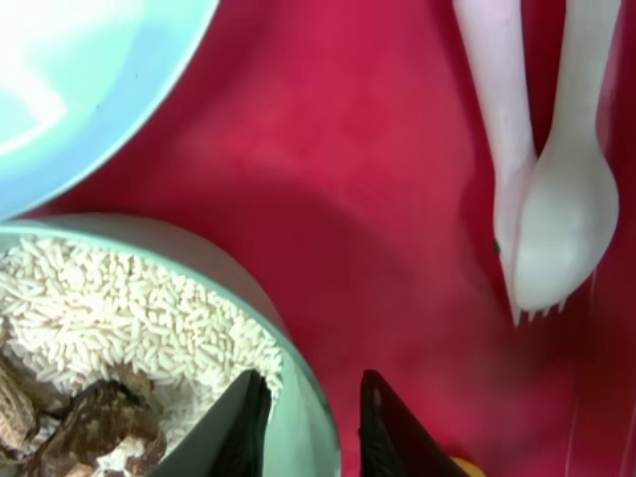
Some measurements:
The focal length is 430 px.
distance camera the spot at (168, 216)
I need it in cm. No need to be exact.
12cm
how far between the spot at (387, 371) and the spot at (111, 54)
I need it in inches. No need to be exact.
5in
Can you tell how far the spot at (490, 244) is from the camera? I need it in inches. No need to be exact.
5in
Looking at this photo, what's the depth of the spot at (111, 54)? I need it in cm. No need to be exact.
9cm
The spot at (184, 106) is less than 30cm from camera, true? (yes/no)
yes
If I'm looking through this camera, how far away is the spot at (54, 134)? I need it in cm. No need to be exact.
10cm
